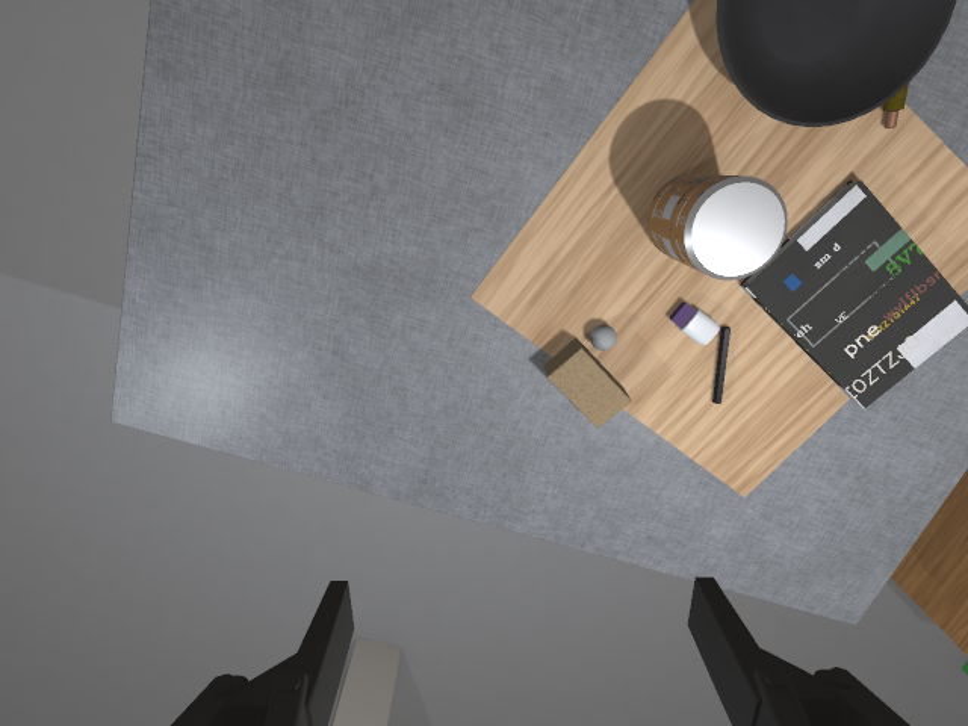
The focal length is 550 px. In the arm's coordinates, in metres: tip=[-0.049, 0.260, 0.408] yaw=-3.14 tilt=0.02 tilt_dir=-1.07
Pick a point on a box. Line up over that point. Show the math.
Box: at (587, 383)
Spot straight below the gripper: (498, 299)
Offset right in the picture ≈ 0.084 m
Offset up in the picture ≈ -0.072 m
Picture right, in the arm's axes = (cos(yaw), sin(yaw)) = (cos(-3.14), sin(-3.14)) = (-1.000, -0.002)
Picture up, in the arm's axes = (-sin(yaw), cos(yaw)) = (0.002, -1.000)
Move = offset right * picture right + offset up * picture up = 0.084 * (-1.000, -0.002) + (-0.072) * (0.002, -1.000) = (-0.084, 0.072) m
Goal = tip + move = (-0.049, 0.260) + (-0.084, 0.072) = (-0.133, 0.332) m
Distance to move = sqrt((-0.084)^2 + 0.072^2) = 0.111 m
Already lined up (within 0.02 m)? 0.111 >= 0.02, so no
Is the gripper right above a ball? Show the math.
Ball: at (602, 338)
Spot straight below the gripper: (498, 299)
Offset right in the picture ≈ 0.097 m
Offset up in the picture ≈ -0.031 m
Picture right, in the arm's axes = (cos(yaw), sin(yaw)) = (cos(-3.14), sin(-3.14)) = (-1.000, -0.002)
Picture up, in the arm's axes = (-sin(yaw), cos(yaw)) = (0.002, -1.000)
Move = offset right * picture right + offset up * picture up = 0.097 * (-1.000, -0.002) + (-0.031) * (0.002, -1.000) = (-0.097, 0.031) m
Goal = tip + move = (-0.049, 0.260) + (-0.097, 0.031) = (-0.146, 0.291) m
Distance to move = sqrt((-0.097)^2 + 0.031^2) = 0.102 m
Lined up (within 0.02 m)? 0.102 >= 0.02, so no
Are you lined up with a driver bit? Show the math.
Driver bit: at (722, 365)
Spot straight below the gripper: (498, 299)
Offset right in the picture ≈ 0.220 m
Offset up in the picture ≈ -0.064 m
Picture right, in the arm's axes = (cos(yaw), sin(yaw)) = (cos(-3.14), sin(-3.14)) = (-1.000, -0.002)
Picture up, in the arm's axes = (-sin(yaw), cos(yaw)) = (0.002, -1.000)
Move = offset right * picture right + offset up * picture up = 0.220 * (-1.000, -0.002) + (-0.064) * (0.002, -1.000) = (-0.220, 0.064) m
Goal = tip + move = (-0.049, 0.260) + (-0.220, 0.064) = (-0.269, 0.324) m
Distance to move = sqrt((-0.220)^2 + 0.064^2) = 0.229 m
Lined up (within 0.02 m)? 0.229 >= 0.02, so no
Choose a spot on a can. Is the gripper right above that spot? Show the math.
Can: at (717, 223)
Spot straight below the gripper: (498, 299)
Offset right in the picture ≈ 0.155 m
Offset up in the picture ≈ 0.082 m
Picture right, in the arm's axes = (cos(yaw), sin(yaw)) = (cos(-3.14), sin(-3.14)) = (-1.000, -0.002)
Picture up, in the arm's axes = (-sin(yaw), cos(yaw)) = (0.002, -1.000)
Move = offset right * picture right + offset up * picture up = 0.155 * (-1.000, -0.002) + 0.082 * (0.002, -1.000) = (-0.155, -0.082) m
Goal = tip + move = (-0.049, 0.260) + (-0.155, -0.082) = (-0.204, 0.178) m
Distance to move = sqrt((-0.155)^2 + (-0.082)^2) = 0.175 m
Lined up (within 0.02 m)? 0.175 >= 0.02, so no
